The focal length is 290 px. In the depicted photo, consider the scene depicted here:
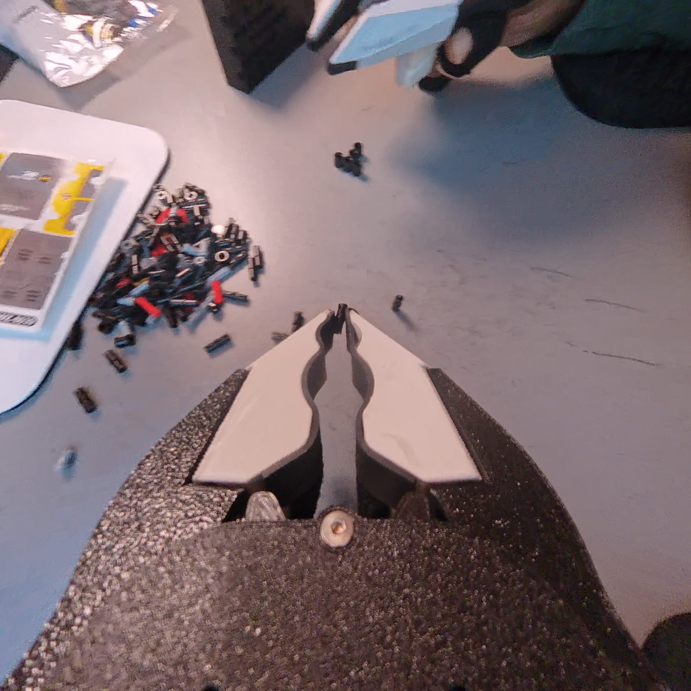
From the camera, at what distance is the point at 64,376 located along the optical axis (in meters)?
0.175

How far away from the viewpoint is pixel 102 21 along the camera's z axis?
24.8 centimetres

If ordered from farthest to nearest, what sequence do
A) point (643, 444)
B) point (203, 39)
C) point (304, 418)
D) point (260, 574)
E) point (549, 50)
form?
point (203, 39) → point (549, 50) → point (643, 444) → point (304, 418) → point (260, 574)

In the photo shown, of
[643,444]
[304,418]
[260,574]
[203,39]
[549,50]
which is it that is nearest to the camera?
[260,574]

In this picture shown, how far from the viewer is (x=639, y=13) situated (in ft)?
0.659

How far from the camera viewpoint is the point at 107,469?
16.0 cm

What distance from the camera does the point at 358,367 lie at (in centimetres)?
10.7

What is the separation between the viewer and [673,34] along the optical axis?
8.50 inches

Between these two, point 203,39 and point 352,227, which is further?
point 203,39

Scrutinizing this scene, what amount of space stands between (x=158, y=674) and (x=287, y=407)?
5.2 centimetres

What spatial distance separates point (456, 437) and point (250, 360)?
0.138 m

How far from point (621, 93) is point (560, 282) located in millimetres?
174

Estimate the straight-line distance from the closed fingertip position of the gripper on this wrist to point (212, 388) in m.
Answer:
0.092

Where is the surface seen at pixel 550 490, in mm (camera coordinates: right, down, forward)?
(44, 31, 62)

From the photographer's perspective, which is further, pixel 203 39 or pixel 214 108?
pixel 203 39

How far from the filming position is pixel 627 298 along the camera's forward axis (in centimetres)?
19.5

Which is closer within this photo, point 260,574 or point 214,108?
point 260,574

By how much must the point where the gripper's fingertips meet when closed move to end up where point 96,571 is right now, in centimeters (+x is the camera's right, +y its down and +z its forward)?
(-4.3, 5.3, -10.3)

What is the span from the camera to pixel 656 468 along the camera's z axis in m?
0.164

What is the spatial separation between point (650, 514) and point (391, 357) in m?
0.181

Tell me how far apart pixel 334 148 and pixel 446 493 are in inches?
10.05

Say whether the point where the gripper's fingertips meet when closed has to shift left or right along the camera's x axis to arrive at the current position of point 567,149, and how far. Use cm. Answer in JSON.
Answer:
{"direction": "right", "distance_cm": 17.9}

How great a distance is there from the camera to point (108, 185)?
212 mm

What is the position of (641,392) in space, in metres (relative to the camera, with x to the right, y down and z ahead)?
(0.180, 0.029, 0.176)

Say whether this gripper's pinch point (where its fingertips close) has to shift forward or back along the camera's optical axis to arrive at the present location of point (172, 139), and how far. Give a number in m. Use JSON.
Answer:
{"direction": "forward", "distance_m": 0.078}

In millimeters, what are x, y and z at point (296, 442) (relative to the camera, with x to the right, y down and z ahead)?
(-12, 24, 72)

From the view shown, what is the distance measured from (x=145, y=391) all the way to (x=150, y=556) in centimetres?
14.8
